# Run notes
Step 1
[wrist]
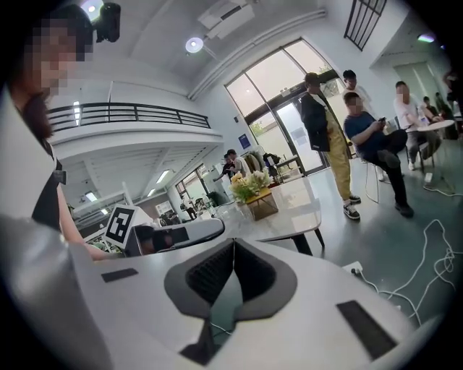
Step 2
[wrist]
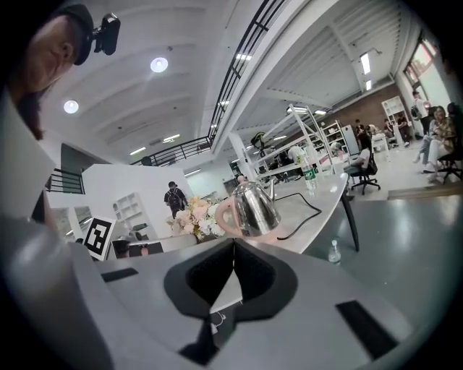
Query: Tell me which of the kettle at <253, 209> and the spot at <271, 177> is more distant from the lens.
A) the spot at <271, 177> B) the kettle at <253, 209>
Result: A) the spot at <271, 177>
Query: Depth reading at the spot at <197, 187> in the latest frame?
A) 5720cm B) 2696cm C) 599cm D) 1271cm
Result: C) 599cm
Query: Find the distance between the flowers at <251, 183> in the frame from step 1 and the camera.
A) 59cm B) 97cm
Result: A) 59cm
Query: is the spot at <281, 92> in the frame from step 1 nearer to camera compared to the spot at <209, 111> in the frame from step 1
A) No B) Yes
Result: B) Yes
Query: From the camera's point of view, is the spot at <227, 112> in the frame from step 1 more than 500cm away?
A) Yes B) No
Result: B) No
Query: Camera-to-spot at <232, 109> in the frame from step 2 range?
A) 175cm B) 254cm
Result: B) 254cm
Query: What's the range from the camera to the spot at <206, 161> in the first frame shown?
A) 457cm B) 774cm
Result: A) 457cm
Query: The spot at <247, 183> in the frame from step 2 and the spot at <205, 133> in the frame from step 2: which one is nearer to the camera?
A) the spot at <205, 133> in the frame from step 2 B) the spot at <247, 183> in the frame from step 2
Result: B) the spot at <247, 183> in the frame from step 2
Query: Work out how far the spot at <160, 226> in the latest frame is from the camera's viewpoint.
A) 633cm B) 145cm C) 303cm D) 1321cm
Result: C) 303cm
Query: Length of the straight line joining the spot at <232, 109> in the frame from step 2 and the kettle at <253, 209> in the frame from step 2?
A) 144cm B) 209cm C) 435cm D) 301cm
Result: D) 301cm
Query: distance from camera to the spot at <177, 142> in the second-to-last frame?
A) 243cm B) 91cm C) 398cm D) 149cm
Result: A) 243cm
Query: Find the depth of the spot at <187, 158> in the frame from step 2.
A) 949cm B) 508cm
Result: B) 508cm
